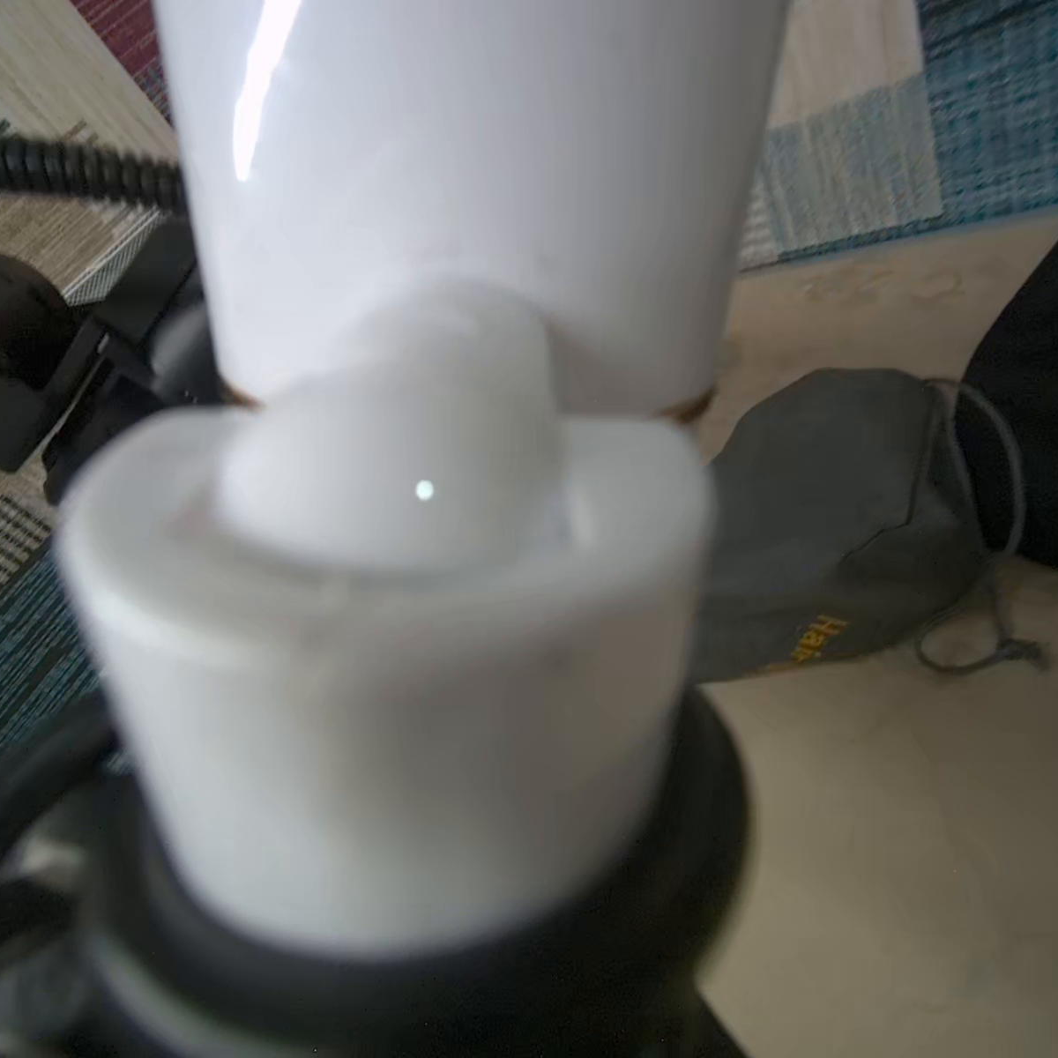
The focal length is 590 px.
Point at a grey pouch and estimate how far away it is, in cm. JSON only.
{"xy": [850, 553], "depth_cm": 26.9}
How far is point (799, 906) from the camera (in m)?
0.285
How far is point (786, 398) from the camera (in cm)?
39.1
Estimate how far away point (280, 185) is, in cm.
6.1
